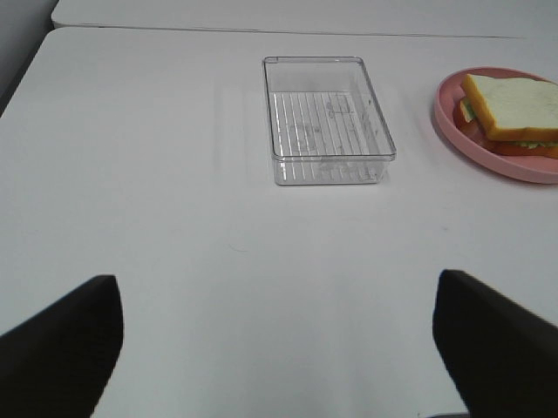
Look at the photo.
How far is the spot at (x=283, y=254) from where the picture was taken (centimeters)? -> roughly 42.2 centimeters
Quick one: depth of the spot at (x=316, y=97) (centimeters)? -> roughly 59.5 centimeters
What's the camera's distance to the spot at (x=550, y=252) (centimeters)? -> roughly 44.3 centimeters
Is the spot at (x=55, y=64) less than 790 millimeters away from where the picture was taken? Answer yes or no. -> yes
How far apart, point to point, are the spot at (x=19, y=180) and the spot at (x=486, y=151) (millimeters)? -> roughly 514 millimeters
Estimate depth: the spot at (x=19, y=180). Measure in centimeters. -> roughly 46.2 centimeters
